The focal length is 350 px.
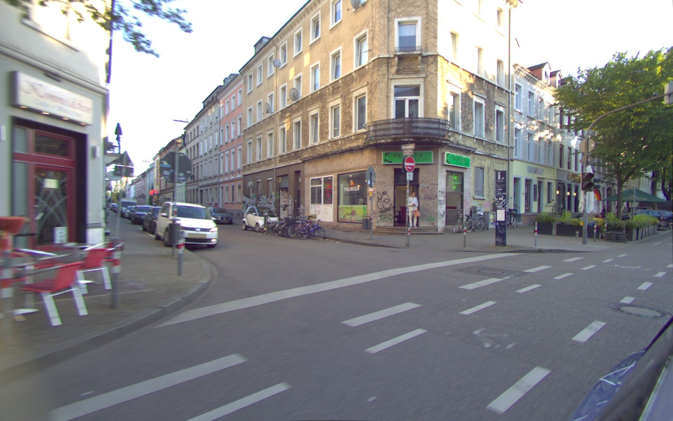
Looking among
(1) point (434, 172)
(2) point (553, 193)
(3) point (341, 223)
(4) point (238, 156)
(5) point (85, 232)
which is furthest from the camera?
(4) point (238, 156)

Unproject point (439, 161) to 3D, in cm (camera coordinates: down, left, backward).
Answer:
(-214, -537, -1738)

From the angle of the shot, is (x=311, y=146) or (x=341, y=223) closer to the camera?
(x=341, y=223)

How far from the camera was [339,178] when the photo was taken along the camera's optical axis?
2088 centimetres

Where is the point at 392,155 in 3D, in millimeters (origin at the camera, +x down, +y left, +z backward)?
(-2455, -3034, -17537)

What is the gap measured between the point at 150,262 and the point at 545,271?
380 inches

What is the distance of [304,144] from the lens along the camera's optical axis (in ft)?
80.5

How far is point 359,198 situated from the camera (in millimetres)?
21605

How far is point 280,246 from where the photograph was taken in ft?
42.3

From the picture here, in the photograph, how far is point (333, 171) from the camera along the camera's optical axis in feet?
69.5

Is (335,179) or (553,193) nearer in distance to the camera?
(335,179)

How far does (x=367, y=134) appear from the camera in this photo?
18053 millimetres

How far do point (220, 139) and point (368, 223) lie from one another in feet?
104

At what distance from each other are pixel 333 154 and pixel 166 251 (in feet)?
40.3

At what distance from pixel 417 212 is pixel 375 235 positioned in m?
2.53

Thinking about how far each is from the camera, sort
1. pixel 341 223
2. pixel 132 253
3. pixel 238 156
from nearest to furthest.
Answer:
pixel 132 253 < pixel 341 223 < pixel 238 156

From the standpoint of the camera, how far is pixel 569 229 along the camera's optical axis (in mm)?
18228

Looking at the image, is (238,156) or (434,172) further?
(238,156)

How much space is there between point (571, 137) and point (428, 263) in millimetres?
30098

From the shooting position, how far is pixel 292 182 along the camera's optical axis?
1026 inches

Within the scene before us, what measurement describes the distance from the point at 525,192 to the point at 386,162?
1307 cm

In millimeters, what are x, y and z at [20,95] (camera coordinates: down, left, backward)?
(-2325, 6803, -7602)

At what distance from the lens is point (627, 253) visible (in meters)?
11.5
